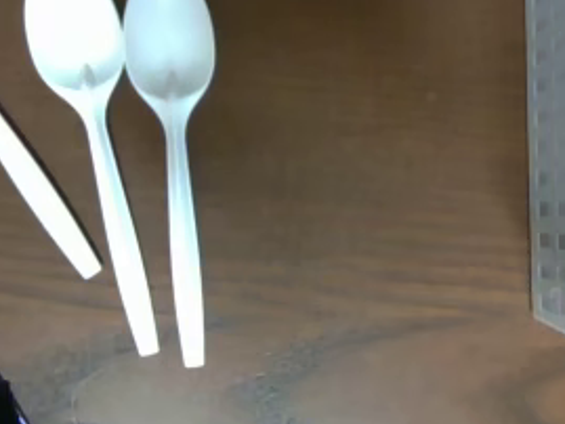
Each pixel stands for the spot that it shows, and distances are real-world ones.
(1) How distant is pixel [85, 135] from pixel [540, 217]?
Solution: 7.8 inches
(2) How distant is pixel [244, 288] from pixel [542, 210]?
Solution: 5.2 inches
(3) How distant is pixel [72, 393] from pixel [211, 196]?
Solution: 3.9 inches
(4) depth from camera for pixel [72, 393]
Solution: 11.5 inches
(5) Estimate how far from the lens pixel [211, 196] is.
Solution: 11.7 inches
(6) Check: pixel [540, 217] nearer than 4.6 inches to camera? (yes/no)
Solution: No
